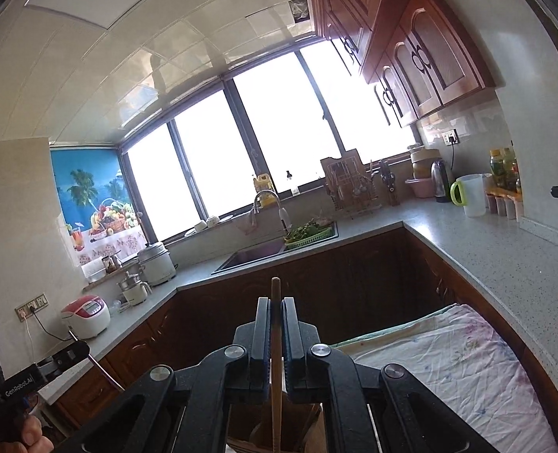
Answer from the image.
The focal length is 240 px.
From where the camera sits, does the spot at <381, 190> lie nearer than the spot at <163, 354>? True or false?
False
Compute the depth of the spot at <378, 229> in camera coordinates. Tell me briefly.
The depth is 1.15 m.
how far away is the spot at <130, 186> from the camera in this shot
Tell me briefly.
2.18 m.
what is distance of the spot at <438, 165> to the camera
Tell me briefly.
The depth is 1.06 m.
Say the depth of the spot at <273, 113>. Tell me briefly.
Somewhere near 1.86 m.
